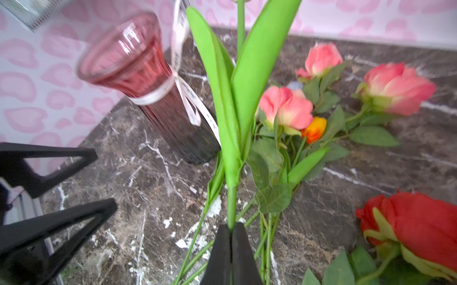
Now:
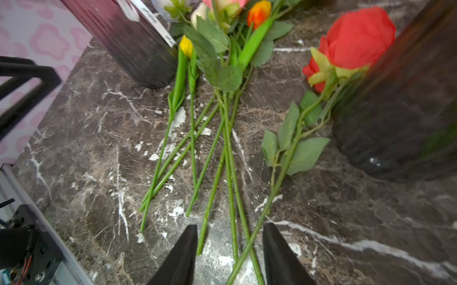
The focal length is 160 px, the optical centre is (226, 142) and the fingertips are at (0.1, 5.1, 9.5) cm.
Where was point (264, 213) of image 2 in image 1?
out of view
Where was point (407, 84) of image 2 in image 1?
out of view
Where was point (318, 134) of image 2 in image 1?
out of view
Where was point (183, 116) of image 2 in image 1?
[218, 206]
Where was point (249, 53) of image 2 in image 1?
[300, 173]
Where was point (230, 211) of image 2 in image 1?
out of view
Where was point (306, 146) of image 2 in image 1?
out of view
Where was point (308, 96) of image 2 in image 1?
[363, 254]
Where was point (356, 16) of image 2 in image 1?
[432, 203]
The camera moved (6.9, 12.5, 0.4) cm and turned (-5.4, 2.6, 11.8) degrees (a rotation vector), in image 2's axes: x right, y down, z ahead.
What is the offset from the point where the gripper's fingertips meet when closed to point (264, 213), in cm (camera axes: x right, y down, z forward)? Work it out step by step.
In image 1: out of view, so can't triangulate
Estimated depth ≈ 17.8 cm
Right of the camera ≈ 4.2 cm
Down from the camera ≈ 7.3 cm
From the fingertips = (right, down, depth) - fingertips = (4.2, 7.3, 17.8) - (0.1, 5.1, 9.5) = (4.1, 2.2, 8.3) cm
Between the fingers? no
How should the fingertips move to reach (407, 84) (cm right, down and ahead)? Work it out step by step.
In image 1: out of view, so can't triangulate
Estimated depth ≈ 9.7 cm
Right of the camera ≈ 11.0 cm
Down from the camera ≈ -3.3 cm
From the fingertips = (right, down, depth) - fingertips = (11.0, -3.3, 9.7) - (0.1, 5.1, 9.5) = (10.9, -8.4, 0.2) cm
Between the fingers? no
